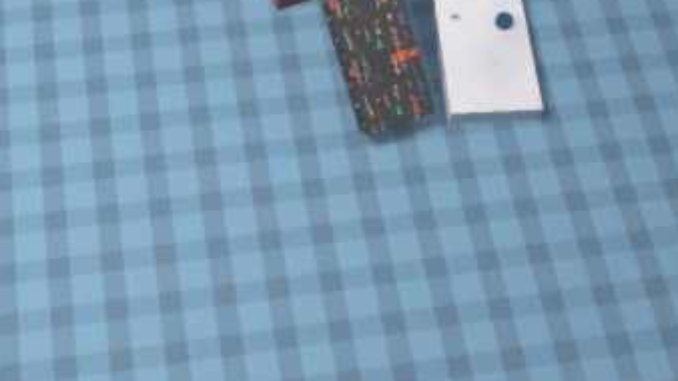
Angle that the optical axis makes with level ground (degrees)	61
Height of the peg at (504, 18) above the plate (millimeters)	6
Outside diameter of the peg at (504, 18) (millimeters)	16
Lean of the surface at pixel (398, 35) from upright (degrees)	55
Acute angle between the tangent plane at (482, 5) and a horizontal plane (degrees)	0
